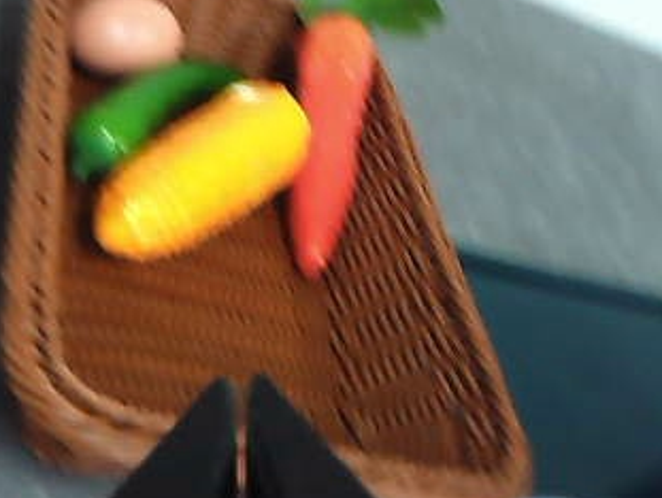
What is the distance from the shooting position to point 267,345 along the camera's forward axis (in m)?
0.414

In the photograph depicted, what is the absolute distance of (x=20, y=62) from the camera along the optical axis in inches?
18.07

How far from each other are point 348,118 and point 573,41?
0.516 meters

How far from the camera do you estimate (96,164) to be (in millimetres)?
394

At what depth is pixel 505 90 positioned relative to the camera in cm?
75.8

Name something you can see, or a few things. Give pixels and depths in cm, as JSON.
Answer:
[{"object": "green vegetable", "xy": [139, 111], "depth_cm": 41.6}, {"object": "red-orange carrot", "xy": [331, 139], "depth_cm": 46.8}, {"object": "pale egg", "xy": [124, 32], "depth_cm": 44.3}, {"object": "orange-yellow corn", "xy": [201, 164], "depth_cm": 39.3}, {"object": "brown wicker basket", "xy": [384, 362], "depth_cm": 41.9}]

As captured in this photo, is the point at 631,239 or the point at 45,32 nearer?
the point at 45,32

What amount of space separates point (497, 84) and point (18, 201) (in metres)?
0.518

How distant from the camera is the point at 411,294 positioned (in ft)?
1.408

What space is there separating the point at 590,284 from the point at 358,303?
0.739 feet

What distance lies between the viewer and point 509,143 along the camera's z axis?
0.699 metres

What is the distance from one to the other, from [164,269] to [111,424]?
0.141m

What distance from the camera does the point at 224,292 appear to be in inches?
16.51

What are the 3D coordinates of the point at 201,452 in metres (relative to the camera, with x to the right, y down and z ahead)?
(-0.013, 0.021, 0.100)

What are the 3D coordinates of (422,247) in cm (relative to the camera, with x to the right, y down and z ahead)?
(4.1, -0.1, 43.9)

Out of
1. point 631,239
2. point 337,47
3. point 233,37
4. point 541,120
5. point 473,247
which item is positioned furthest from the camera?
point 541,120

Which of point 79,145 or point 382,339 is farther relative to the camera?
point 382,339

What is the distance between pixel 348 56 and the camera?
486 mm
